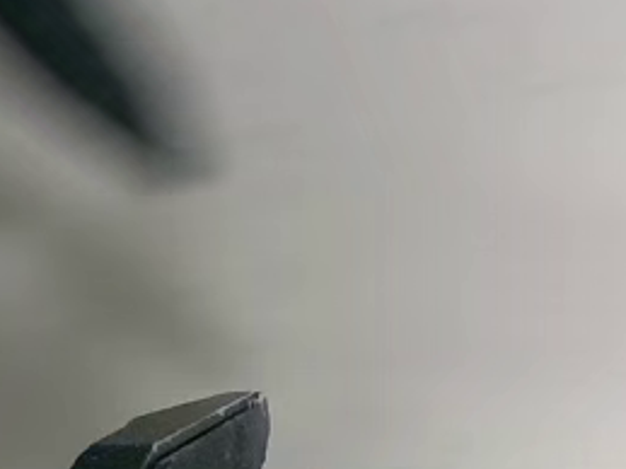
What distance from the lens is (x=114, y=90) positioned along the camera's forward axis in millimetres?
194

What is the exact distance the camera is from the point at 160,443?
8.2cm

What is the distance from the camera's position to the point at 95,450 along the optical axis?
8.2 centimetres

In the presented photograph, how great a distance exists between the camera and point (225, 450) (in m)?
0.094
